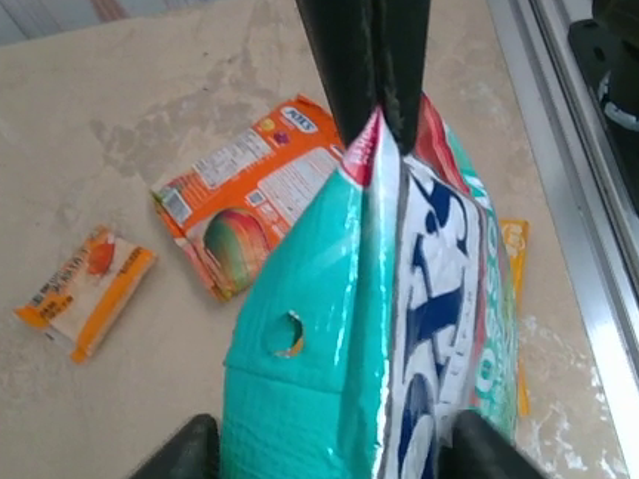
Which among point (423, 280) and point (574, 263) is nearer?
point (423, 280)

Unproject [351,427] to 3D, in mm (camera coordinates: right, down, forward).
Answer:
(4, 23, 69)

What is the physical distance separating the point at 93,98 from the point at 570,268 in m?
0.474

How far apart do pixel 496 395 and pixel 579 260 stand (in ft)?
1.067

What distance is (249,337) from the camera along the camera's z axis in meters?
0.079

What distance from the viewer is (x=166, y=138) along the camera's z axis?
0.535 m

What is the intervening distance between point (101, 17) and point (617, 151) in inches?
24.13

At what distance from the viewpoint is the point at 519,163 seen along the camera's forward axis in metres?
0.443

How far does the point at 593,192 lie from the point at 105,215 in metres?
0.397

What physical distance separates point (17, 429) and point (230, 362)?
0.410 metres

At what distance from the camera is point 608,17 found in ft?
1.175

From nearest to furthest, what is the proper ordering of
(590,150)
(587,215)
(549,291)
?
(549,291) < (587,215) < (590,150)

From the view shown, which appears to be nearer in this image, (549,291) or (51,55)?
(549,291)

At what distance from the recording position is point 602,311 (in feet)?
1.250

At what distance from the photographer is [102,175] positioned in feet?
1.729

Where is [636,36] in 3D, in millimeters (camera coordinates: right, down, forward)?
(197, -126, 352)

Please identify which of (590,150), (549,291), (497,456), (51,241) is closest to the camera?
(497,456)

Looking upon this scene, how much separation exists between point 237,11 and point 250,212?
28.3 centimetres

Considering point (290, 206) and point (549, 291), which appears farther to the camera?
point (290, 206)

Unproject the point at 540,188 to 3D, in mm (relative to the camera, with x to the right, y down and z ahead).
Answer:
(165, -38, 428)

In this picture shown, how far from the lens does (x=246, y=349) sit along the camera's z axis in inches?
3.10

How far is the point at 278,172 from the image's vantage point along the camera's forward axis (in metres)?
0.452

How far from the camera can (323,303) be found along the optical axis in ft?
0.241
